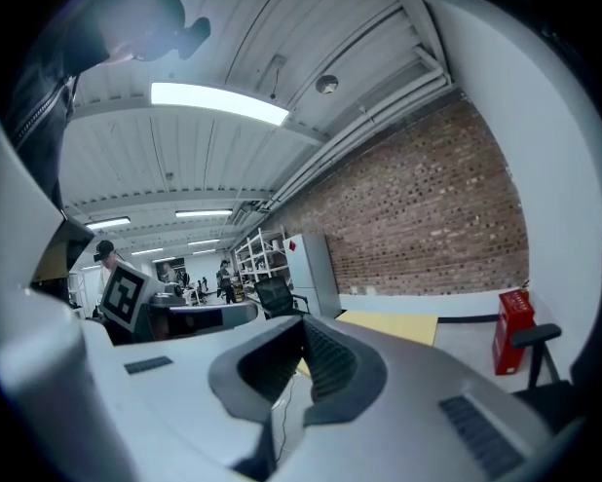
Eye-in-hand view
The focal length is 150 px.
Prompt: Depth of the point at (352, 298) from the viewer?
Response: 227.5 centimetres

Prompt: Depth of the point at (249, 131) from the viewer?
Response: 162.1 centimetres

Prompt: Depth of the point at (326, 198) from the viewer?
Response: 245.4 centimetres

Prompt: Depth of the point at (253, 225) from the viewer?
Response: 467.3 centimetres

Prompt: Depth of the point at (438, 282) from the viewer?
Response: 127.6 centimetres

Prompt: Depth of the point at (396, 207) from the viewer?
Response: 159.6 centimetres

